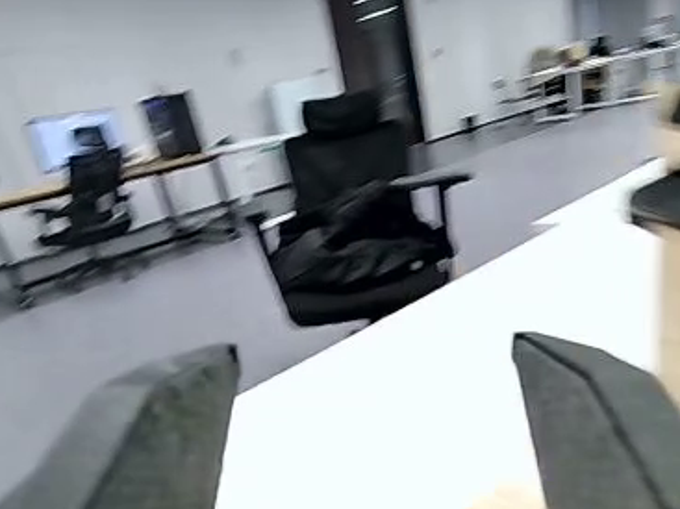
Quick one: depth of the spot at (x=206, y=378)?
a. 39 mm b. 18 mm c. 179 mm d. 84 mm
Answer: d
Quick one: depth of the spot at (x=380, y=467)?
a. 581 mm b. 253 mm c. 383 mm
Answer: c
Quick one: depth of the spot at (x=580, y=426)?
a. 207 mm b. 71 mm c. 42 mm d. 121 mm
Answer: b
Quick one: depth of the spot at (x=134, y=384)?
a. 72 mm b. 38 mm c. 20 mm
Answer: a
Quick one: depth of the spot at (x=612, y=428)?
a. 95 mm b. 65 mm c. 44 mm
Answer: b
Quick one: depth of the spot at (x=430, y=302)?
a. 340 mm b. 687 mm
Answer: b
